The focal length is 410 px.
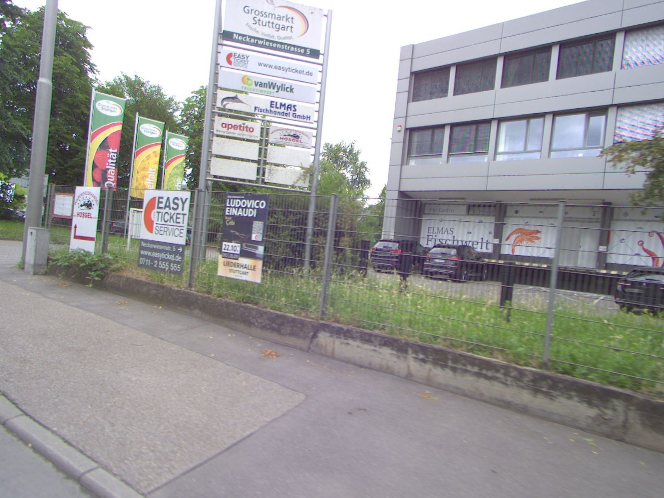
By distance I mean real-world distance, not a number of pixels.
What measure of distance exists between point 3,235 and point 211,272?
644 inches

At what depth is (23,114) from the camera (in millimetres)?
28834

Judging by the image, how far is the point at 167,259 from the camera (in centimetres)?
668

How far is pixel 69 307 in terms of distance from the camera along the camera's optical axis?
5939mm

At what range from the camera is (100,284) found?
7376 mm

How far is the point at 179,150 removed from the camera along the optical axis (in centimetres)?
2969

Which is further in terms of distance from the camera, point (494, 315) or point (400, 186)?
point (400, 186)

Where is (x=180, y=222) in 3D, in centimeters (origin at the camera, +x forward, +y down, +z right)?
(657, -41, -243)

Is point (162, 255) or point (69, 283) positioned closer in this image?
point (162, 255)

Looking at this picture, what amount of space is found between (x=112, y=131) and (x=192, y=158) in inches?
643

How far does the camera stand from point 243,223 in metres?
5.88

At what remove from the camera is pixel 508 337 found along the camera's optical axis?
13.8ft

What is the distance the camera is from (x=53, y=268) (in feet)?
26.9

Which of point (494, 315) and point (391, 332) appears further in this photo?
point (494, 315)

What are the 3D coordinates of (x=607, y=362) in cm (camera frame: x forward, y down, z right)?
(406, 108, 273)

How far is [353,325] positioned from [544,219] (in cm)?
2007

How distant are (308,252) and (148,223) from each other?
2.86 meters

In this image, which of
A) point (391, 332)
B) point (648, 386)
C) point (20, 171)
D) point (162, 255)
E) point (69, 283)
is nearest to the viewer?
point (648, 386)

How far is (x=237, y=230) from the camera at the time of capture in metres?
5.92

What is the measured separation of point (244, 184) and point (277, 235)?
1.66 metres

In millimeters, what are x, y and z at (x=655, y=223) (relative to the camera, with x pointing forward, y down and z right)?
(18897, -1096, 14716)

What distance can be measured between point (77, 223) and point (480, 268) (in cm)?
776

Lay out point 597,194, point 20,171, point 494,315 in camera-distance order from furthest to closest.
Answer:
1. point 20,171
2. point 597,194
3. point 494,315
